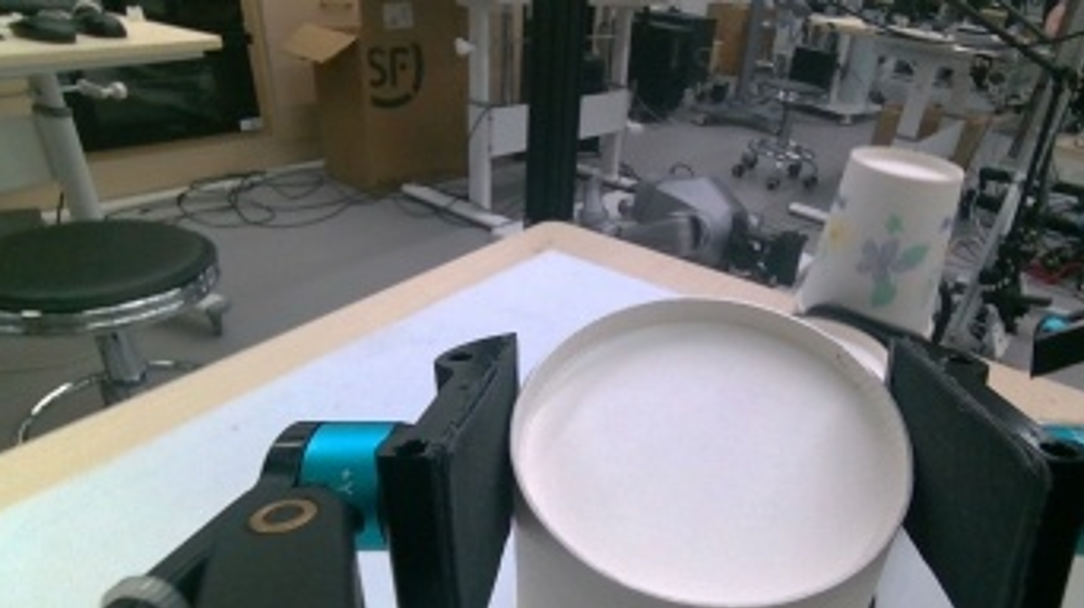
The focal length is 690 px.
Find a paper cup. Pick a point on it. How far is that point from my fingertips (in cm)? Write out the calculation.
Where the fingertips would meet: at (699, 425), depth ≈ 11.4 cm
Paper cup: at (711, 451), depth ≈ 9.4 cm
Ahead = object depth - fingertip depth = 9.4 - 11.4 = -2.0 cm
Right of the fingertips ≈ 0.0 cm
Down from the fingertips ≈ 0.2 cm
Total distance = sqrt(ahead^2 + right^2 + down^2) = sqrt((-2.0)^2 + 0.0^2 + 0.2^2) = 2.0 cm
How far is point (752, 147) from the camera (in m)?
3.387
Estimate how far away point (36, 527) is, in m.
0.327
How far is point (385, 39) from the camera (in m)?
2.235
